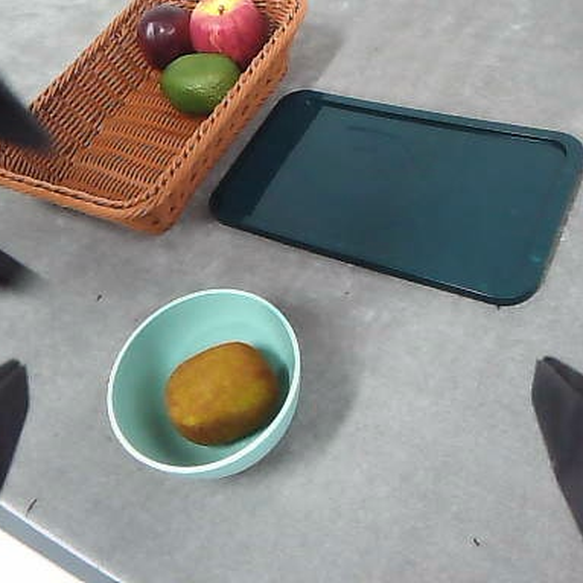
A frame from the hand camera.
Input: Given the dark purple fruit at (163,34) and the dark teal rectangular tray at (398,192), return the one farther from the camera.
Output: The dark purple fruit is further.
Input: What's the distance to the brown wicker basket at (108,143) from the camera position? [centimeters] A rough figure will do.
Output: About 65cm from the camera.
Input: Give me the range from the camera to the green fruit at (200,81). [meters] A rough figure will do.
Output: Its depth is about 0.60m.
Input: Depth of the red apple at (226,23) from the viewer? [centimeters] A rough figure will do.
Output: That's 62cm.
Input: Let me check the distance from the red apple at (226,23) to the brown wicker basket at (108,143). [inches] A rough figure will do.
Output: About 6in, straight-line.
